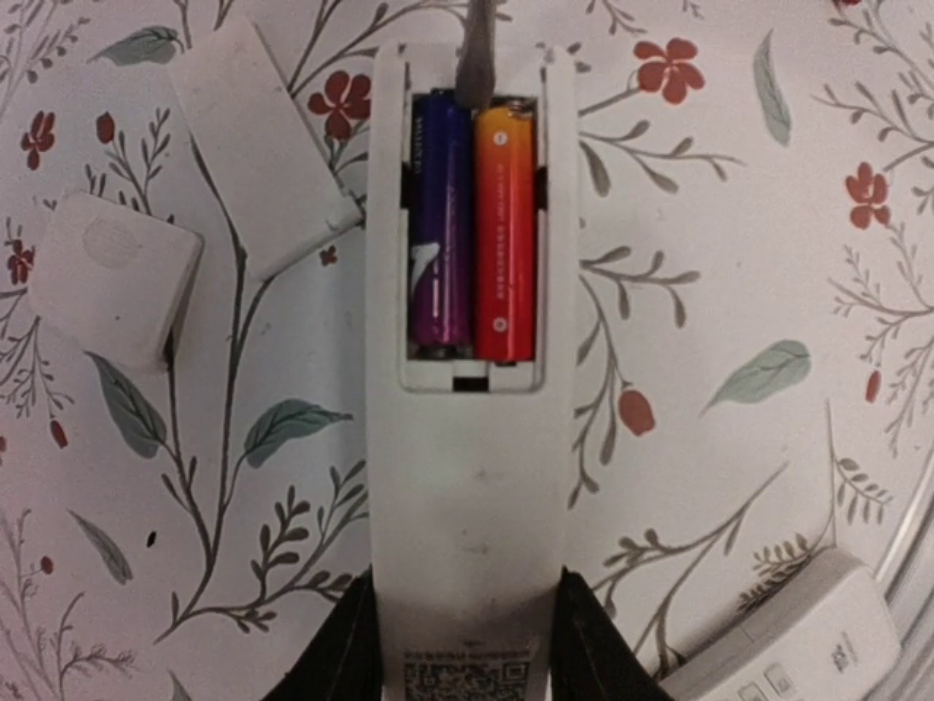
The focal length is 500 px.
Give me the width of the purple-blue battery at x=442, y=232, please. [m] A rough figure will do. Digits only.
0.01
